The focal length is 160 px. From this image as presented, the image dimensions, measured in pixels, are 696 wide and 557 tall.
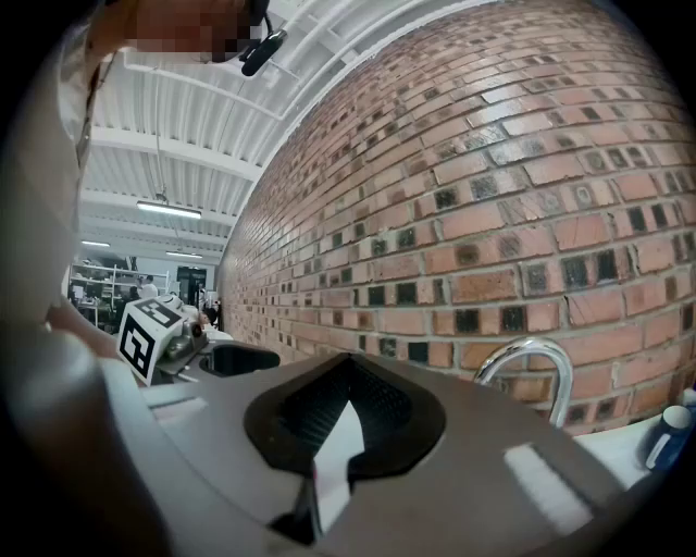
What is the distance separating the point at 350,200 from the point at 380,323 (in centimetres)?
36.7

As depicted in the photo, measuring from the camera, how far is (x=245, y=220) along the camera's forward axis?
1.799 metres

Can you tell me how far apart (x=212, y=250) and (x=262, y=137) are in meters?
3.541

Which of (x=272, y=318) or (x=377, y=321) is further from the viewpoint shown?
(x=272, y=318)

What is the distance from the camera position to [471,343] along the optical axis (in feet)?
0.781

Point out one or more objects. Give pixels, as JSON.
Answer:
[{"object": "curved spout", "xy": [563, 381]}, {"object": "blue-capped bottle", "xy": [666, 436]}]

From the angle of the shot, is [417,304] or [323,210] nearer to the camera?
[417,304]

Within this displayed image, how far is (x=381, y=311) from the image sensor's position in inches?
14.82

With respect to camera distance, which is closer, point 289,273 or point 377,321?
point 377,321

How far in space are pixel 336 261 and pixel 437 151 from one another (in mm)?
397

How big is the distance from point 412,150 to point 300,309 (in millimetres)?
641

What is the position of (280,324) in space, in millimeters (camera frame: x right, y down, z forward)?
(-349, 244, 763)

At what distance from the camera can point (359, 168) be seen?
466mm

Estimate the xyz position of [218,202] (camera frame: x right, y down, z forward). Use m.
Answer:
(-2.636, -1.455, 2.597)

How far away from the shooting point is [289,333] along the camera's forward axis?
686mm

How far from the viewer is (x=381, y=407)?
0.072 m

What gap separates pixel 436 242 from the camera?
0.983 ft

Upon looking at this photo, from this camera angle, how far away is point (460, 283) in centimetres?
26.3
